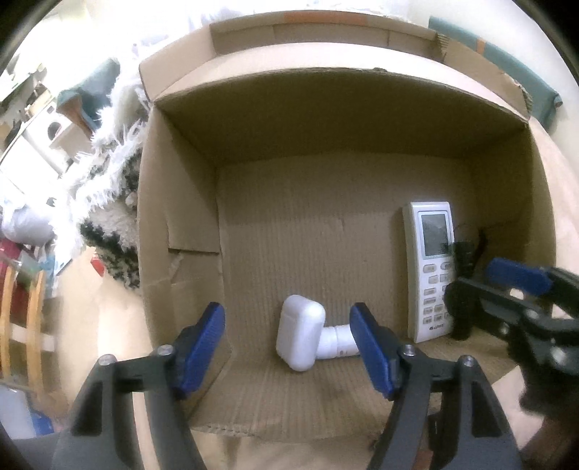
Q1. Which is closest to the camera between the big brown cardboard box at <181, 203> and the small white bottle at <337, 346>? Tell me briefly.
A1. The big brown cardboard box, I think.

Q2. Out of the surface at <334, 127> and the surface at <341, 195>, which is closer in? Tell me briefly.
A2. The surface at <334, 127> is closer.

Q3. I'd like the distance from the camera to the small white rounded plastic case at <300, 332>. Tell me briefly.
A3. It's roughly 14.6 centimeters from the lens.

